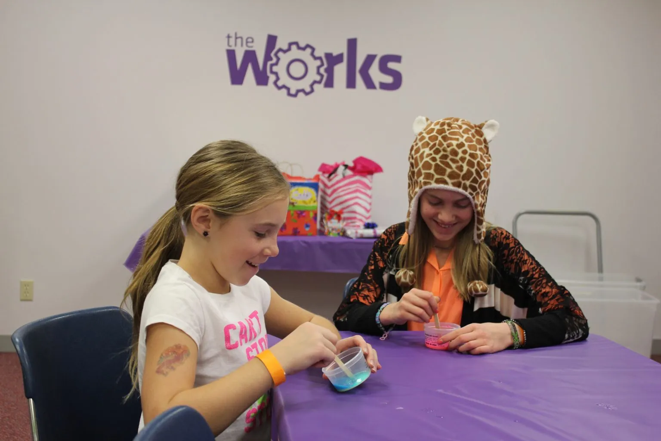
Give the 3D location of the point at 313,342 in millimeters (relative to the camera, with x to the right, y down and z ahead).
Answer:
(-35, 241, 1058)

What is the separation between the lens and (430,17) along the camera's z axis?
3418mm

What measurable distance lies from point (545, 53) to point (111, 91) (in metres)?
2.79

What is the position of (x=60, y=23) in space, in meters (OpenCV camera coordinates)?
(-1.68, -1.23, 3.33)

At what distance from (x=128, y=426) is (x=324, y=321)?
1.84ft

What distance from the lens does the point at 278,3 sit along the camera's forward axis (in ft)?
11.1

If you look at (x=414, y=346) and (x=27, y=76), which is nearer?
(x=414, y=346)

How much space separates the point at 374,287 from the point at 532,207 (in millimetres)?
2188

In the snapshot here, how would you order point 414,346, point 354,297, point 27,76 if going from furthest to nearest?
1. point 27,76
2. point 354,297
3. point 414,346

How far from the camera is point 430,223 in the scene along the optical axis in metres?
1.69

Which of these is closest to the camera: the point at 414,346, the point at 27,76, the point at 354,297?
the point at 414,346

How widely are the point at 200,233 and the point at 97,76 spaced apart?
2.70 metres

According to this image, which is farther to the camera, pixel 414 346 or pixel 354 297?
pixel 354 297

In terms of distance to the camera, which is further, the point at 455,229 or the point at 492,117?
the point at 492,117

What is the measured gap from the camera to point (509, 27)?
3432 mm

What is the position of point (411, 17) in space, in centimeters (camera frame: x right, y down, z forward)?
(52, -130, 341)

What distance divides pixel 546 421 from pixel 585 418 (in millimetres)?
81

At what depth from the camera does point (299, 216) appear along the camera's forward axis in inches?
122

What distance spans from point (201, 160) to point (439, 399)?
0.69 metres

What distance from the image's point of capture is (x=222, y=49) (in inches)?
133

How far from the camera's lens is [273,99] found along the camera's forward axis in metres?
3.43

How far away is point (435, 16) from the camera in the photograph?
3.42m

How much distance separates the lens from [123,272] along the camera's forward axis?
11.4 feet
